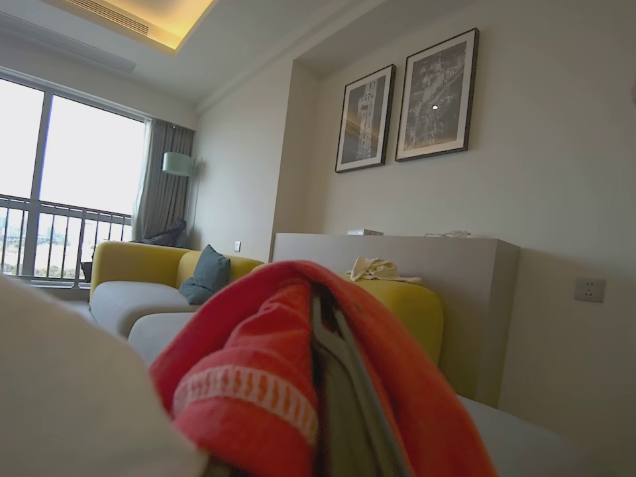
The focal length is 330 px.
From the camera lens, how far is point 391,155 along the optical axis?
1.905 metres

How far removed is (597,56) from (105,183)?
3784 millimetres

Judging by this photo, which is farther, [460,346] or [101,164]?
[101,164]

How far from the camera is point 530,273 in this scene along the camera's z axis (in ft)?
4.293

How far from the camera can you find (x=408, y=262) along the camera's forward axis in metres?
1.424

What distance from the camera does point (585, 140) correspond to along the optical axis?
123.6 cm

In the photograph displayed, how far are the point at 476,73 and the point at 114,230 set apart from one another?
3395mm

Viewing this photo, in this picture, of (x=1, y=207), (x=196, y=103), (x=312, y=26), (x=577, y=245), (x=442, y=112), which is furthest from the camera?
(x=196, y=103)

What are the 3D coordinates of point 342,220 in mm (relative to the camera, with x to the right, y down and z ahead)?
(159, -113, 2113)

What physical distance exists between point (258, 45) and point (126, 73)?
147.3 cm

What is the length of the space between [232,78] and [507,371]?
304.6 cm

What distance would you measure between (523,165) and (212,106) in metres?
2.948

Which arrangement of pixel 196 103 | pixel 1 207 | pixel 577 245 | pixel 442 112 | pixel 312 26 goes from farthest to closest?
1. pixel 196 103
2. pixel 1 207
3. pixel 312 26
4. pixel 442 112
5. pixel 577 245

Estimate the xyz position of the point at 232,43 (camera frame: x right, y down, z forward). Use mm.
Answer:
(-673, -1542, 2556)

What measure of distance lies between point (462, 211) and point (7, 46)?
376.5cm

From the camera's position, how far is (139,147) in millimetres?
3419

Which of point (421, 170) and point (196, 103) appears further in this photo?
point (196, 103)

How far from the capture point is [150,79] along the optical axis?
10.329 ft

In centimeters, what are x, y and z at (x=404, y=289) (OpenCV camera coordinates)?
(31.0, 18.4, 119.2)

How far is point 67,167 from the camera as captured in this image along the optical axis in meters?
3.041

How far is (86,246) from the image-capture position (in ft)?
10.309

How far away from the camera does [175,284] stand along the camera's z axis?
259.9 cm
